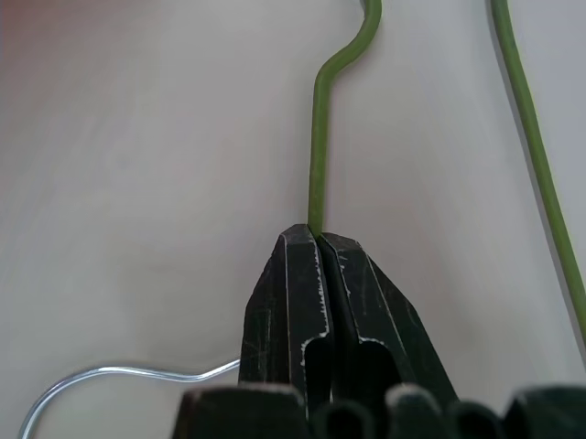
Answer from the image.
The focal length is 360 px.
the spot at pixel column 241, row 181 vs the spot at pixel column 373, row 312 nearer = spot at pixel column 373, row 312
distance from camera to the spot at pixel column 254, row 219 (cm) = 11
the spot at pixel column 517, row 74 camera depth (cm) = 12
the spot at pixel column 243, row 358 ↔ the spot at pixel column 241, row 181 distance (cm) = 6
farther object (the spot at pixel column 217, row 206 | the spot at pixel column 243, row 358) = spot at pixel column 217, row 206
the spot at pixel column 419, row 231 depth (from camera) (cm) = 12
